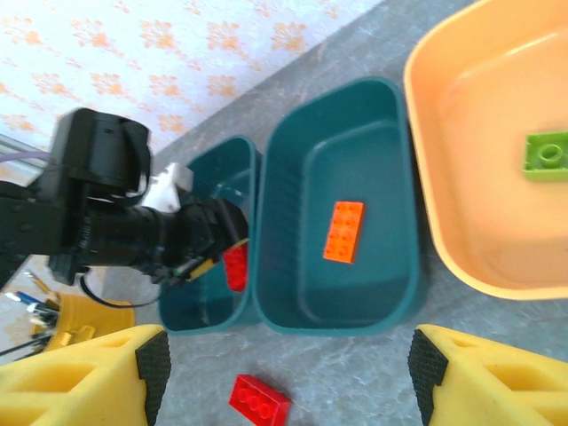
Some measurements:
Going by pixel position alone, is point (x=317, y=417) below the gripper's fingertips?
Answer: yes
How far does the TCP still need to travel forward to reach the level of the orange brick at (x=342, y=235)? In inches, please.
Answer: 9.5 inches
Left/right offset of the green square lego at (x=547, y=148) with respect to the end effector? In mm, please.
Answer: right by 194 millimeters
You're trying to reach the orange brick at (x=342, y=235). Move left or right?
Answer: right
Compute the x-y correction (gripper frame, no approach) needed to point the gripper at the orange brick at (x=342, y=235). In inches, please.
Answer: right by 2.2 inches and down by 4.2 inches
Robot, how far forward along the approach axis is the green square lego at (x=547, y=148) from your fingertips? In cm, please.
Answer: 18.3 centimeters
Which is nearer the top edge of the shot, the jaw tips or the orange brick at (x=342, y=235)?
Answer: the orange brick at (x=342, y=235)
